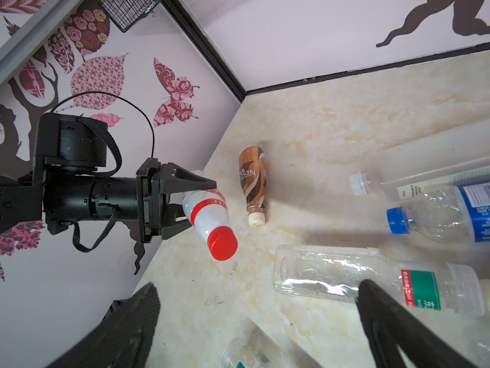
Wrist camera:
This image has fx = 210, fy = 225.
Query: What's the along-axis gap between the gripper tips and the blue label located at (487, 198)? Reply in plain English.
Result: Something like 103 mm.
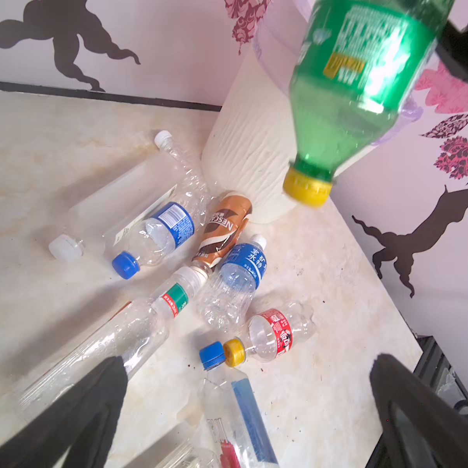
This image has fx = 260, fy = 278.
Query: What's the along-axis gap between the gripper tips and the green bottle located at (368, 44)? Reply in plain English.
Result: Something like 73 mm.
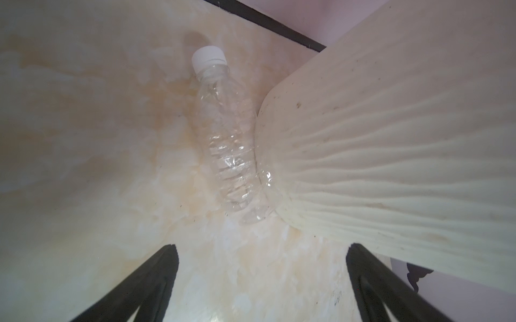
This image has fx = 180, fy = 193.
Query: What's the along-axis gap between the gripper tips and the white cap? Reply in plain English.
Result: Something like 146 mm.
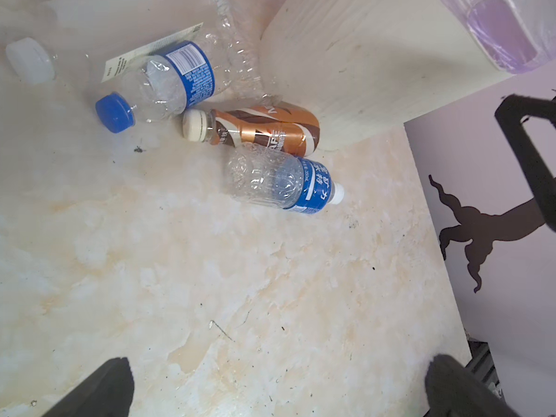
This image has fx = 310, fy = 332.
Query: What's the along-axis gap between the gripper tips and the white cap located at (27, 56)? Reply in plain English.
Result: Something like 199 mm.
